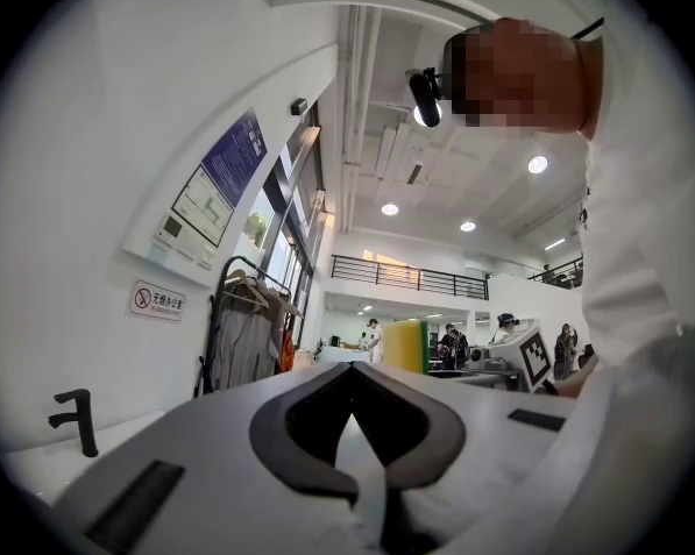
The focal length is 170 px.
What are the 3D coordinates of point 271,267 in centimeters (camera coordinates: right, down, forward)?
(-92.6, -12.5, 206.5)

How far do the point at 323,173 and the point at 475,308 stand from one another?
5.856 metres

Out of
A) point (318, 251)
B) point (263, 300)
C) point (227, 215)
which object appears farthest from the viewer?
point (318, 251)

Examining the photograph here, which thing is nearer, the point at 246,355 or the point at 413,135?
the point at 246,355

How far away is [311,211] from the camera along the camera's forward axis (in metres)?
3.651

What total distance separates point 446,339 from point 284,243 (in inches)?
124.91

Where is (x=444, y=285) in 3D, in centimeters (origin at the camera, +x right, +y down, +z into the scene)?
(298.2, 26.6, 505.4)

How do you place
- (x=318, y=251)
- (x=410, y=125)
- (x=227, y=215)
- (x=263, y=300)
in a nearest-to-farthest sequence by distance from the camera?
1. (x=227, y=215)
2. (x=263, y=300)
3. (x=410, y=125)
4. (x=318, y=251)

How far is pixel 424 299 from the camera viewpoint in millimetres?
4918

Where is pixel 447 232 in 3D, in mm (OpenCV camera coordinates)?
(3206, -1445, 5101)

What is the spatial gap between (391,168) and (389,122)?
1.102 metres

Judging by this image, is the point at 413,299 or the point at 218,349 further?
the point at 413,299

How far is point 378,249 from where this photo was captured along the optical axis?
5.285 m

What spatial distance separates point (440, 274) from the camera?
5062 millimetres

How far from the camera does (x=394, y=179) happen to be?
409.2cm

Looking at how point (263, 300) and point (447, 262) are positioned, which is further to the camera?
point (447, 262)

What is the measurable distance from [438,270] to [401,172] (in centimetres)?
310.2

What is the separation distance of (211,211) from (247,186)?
300mm

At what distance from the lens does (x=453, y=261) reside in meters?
5.252

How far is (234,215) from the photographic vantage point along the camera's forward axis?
0.777m

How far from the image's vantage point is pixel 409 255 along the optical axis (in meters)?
5.243

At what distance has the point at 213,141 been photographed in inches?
19.40

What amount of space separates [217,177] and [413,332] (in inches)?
34.86
